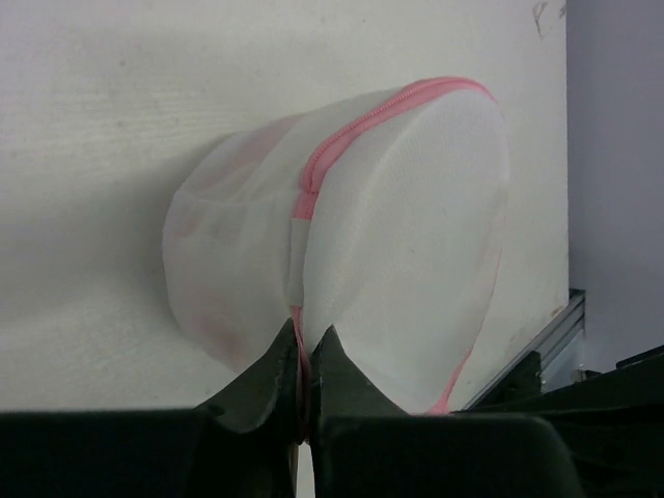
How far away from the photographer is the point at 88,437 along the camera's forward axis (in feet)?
0.104

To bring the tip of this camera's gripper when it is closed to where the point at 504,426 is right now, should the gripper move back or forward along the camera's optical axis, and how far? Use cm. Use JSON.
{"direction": "back", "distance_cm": 11.5}

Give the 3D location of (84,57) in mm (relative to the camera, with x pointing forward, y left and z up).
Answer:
(200, 127, 97)

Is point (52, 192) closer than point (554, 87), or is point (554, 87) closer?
point (52, 192)

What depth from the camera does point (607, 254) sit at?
2.192 feet

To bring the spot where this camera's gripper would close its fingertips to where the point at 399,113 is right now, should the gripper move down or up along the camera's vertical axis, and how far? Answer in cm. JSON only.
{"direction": "up", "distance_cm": 7.5}

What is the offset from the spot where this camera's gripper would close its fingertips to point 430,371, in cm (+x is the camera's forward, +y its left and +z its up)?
(4.9, -5.3, -3.4)

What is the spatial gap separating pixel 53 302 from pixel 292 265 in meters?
0.151

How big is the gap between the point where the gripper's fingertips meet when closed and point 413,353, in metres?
0.061

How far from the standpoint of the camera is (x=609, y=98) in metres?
0.598

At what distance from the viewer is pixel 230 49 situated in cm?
24.9

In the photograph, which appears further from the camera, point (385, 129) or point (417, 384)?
point (417, 384)

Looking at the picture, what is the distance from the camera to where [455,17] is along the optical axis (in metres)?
0.396

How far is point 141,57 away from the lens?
0.713ft

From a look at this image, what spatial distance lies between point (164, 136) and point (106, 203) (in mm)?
50

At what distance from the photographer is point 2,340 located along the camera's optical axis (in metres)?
0.190

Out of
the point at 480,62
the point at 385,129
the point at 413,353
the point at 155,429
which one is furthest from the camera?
the point at 480,62

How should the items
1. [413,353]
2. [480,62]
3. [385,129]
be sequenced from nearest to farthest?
[385,129] < [413,353] < [480,62]

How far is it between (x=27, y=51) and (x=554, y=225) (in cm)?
63.7

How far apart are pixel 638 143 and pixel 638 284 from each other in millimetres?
226

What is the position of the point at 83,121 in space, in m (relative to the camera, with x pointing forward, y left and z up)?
(0.202, 0.129, 0.066)

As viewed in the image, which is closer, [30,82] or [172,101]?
[30,82]

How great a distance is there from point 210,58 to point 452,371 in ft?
0.746

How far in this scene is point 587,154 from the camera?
2.103ft

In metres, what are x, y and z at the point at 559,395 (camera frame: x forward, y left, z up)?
(0.205, -0.113, -0.073)

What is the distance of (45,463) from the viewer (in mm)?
30

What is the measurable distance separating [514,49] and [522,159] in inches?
5.20
